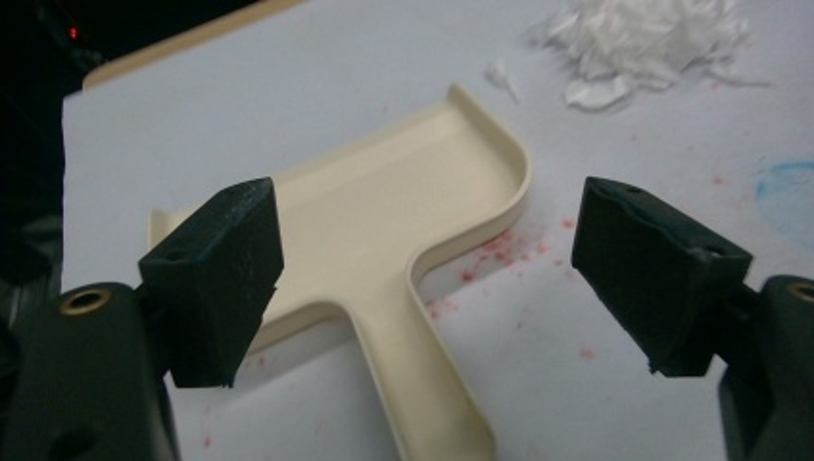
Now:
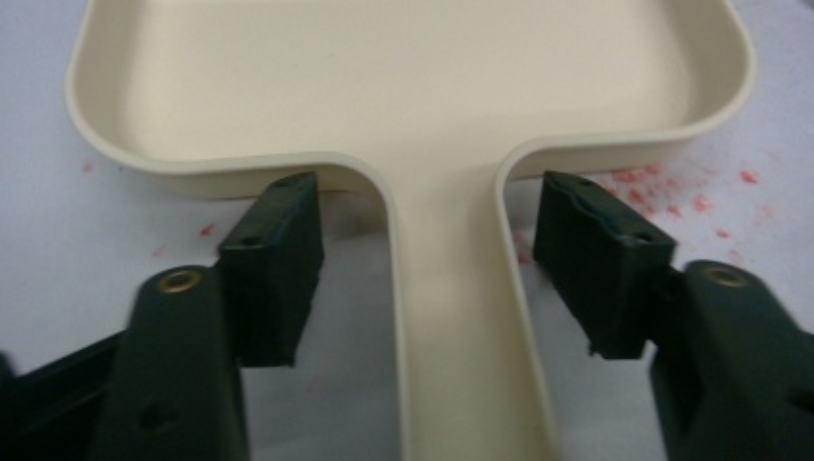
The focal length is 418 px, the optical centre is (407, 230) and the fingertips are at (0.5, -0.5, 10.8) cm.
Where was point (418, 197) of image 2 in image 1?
[367, 304]
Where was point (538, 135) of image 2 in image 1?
[427, 238]
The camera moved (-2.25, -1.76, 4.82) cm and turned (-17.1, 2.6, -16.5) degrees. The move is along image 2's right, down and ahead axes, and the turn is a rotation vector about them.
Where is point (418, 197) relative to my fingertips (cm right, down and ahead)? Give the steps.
Match in image 1: (367, 304)
Lens distortion: small
Corrected for the turn = (367, 304) rotated by (17.1, -2.6, 16.5) degrees = (347, 163)
Disparity in x = 347 − 418 = -71 px
Pixels from centre = 347 − 407 = -60 px
Depth = (focal length × move right − pixels from centre × move ahead) / disparity = (418 × (-2.25) − (-60) × 4.82) / (-71) = (-940.5 − (-289.2)) / (-71) = -651.3 / (-71) = 9.2 cm
Right of the camera = (x − centre x) × depth / focal length = (418 − 407) × 9.2 / 418 = 0.2 cm
Down from the camera = (y − centre y) × depth / focal length = (197 − 230) × 9.2 / 418 = -0.7 cm
Offset = (right, down, depth) − fingertips = (0.2, -0.7, 9.2) − (0.5, -0.5, 10.8) = (-0.3, -0.2, -1.6) cm
Would the fingertips close on that exact spot? yes
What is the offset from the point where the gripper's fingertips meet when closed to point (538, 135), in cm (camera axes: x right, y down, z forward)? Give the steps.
Match in image 1: (427, 238)
Lens distortion: small
Corrected for the turn = (427, 238) rotated by (17.1, -2.6, 16.5) degrees = (424, 115)
Disparity in x = 424 − 538 = -114 px
Pixels from centre = 424 − 407 = 17 px
Depth = (focal length × move right − pixels from centre × move ahead) / disparity = (418 × (-2.25) − 17 × 4.82) / (-114) = (-940.5 − 81.94) / (-114) = -1022.44 / (-114) = 9.0 cm
Right of the camera = (x − centre x) × depth / focal length = (538 − 407) × 9.0 / 418 = 2.8 cm
Down from the camera = (y − centre y) × depth / focal length = (135 − 230) × 9.0 / 418 = -2.0 cm
Offset = (right, down, depth) − fingertips = (2.8, -2.0, 9.0) − (0.5, -0.5, 10.8) = (2.3, -1.5, -1.8) cm
Would the fingertips close on that exact spot? no
